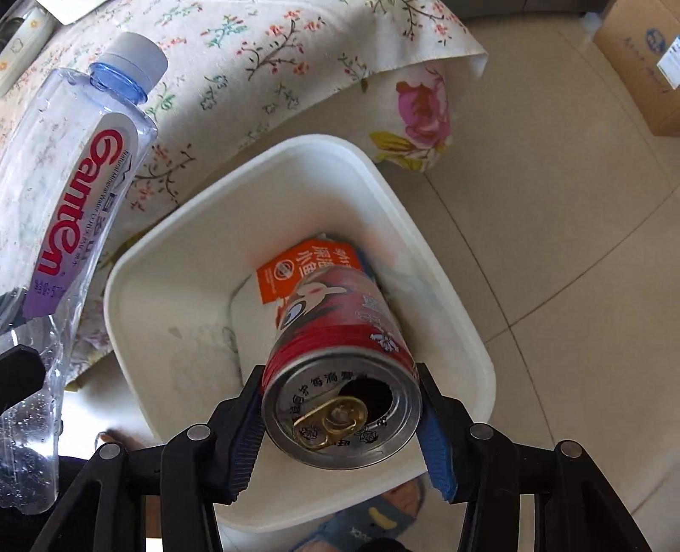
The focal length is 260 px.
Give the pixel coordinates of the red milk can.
x=340, y=340

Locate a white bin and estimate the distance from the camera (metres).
x=179, y=323, 0.24m

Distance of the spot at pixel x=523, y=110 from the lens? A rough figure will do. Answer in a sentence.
Seen from the camera, the spot at pixel x=523, y=110 lies at a depth of 0.42m.

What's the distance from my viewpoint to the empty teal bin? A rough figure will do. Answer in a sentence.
I can't tell, because I don't see any empty teal bin.

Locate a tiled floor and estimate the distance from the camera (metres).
x=553, y=212, 0.42m

